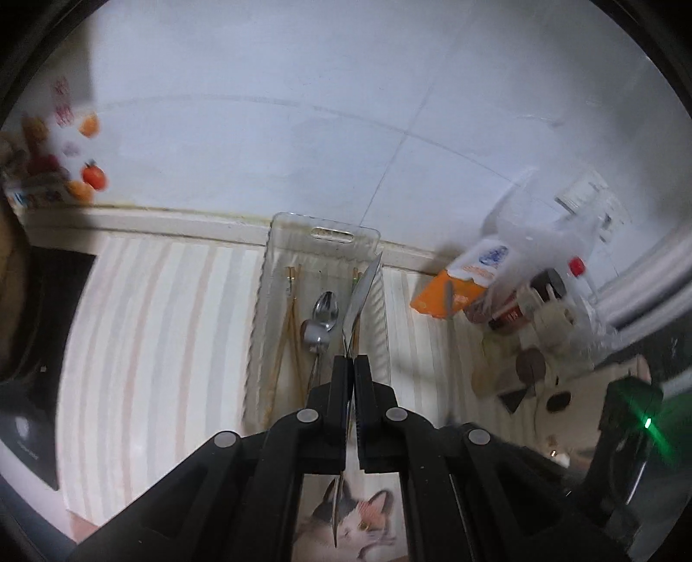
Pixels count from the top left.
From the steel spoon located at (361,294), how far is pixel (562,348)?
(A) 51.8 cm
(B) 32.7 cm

A

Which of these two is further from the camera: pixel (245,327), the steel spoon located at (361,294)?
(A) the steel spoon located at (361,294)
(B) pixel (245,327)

B

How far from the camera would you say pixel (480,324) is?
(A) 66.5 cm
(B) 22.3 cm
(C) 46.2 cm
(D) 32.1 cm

C

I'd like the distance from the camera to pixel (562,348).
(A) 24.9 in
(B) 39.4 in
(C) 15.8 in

C

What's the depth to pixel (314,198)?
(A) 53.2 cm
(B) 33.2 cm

B

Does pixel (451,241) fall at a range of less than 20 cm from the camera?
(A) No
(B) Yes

A

